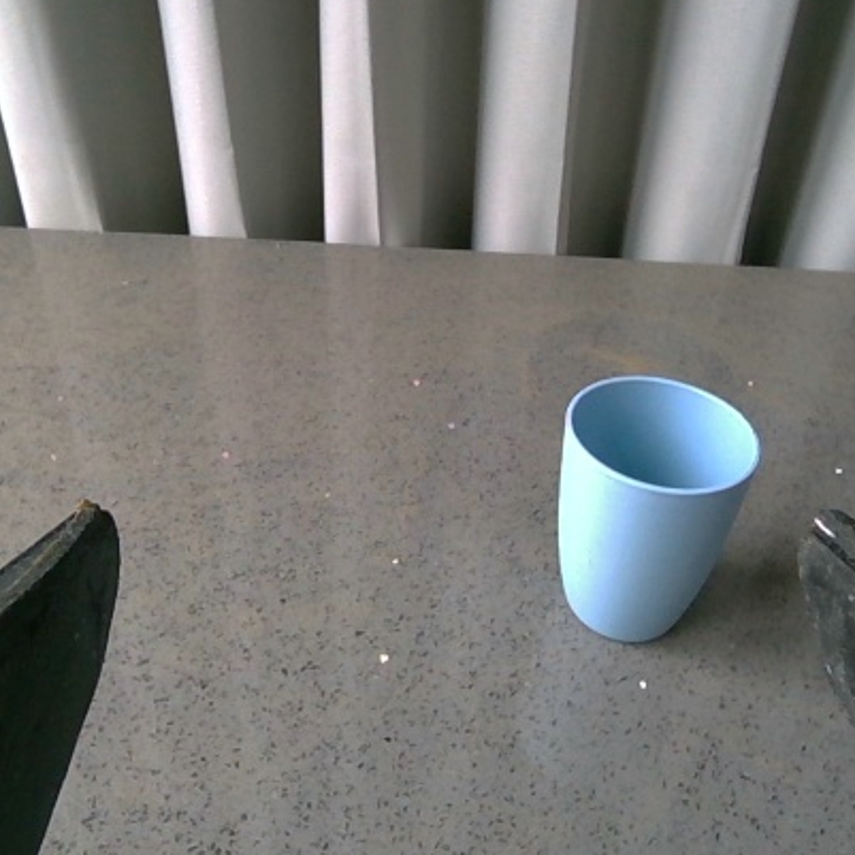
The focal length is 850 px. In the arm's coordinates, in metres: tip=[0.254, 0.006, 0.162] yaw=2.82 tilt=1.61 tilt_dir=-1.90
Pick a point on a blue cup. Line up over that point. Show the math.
Blue cup: pixel (653, 506)
Where the gripper would land: below the picture
Error right in the picture ≈ 0.103 m
Error up in the picture ≈ 0.179 m
Picture right, in the arm's axes = (cos(yaw), sin(yaw)) = (cos(2.82), sin(2.82)) = (-0.949, 0.316)
Picture up, in the arm's axes = (-sin(yaw), cos(yaw)) = (-0.316, -0.949)
Move = error right × picture right + error up × picture up = 0.103 × (-0.949, 0.316) + 0.179 × (-0.316, -0.949) = (-0.154, -0.137) m
Goal = tip + move = (0.254, 0.006) + (-0.154, -0.137) = (0.100, -0.131) m
Length of the move = √((-0.154)² + (-0.137)²) = 0.206 m
Lined up to begin with (within 0.02 m)? 0.206 ≥ 0.02, so no
